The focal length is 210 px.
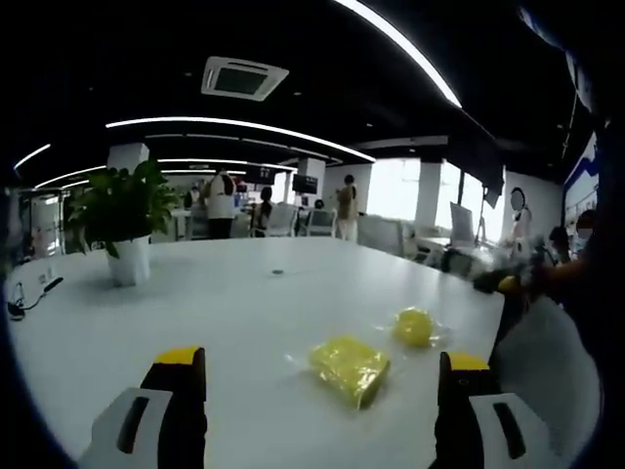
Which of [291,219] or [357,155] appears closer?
[291,219]

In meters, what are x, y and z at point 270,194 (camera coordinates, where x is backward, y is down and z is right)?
(-2.838, -0.831, -0.758)

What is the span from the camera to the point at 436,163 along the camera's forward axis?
3968 millimetres

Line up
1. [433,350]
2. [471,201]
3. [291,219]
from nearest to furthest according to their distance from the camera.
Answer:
[433,350] → [291,219] → [471,201]

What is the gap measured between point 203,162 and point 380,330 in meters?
6.821

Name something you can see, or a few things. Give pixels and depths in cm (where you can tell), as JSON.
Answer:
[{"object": "potted plant", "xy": [127, 220]}, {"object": "white table", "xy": [234, 303], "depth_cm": 42.4}, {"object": "rectangular block", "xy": [350, 368], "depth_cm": 22.7}, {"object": "round block", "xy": [414, 326], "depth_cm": 33.4}]

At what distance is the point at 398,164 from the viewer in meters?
4.787

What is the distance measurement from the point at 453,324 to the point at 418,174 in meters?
4.927

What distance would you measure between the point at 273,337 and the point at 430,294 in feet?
1.634

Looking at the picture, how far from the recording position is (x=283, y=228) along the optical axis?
277.7 centimetres

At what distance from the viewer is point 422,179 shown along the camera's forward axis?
433.7cm

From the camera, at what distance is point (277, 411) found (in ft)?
0.608

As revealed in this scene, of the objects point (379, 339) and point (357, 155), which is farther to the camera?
point (357, 155)

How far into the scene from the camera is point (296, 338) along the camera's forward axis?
339mm

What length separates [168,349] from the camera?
0.765 ft

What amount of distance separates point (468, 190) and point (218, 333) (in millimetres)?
4553

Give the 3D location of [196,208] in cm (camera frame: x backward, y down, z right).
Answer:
(-261.3, -65.4, -186.8)

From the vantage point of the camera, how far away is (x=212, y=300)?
0.415 m
